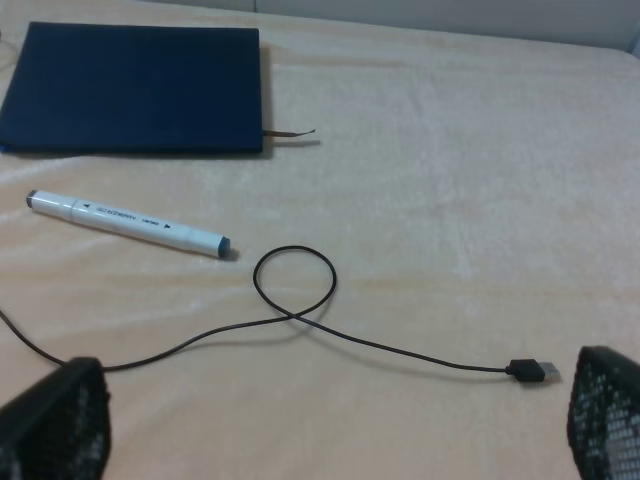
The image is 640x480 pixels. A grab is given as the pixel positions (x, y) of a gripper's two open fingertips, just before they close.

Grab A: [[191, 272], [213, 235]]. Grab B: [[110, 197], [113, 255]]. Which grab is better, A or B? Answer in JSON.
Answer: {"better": "B", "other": "off_balance"}

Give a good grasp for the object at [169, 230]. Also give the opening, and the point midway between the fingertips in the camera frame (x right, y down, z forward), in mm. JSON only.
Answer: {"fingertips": [[115, 247], [138, 210]], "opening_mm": 37, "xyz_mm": [-142, -9, 445]}

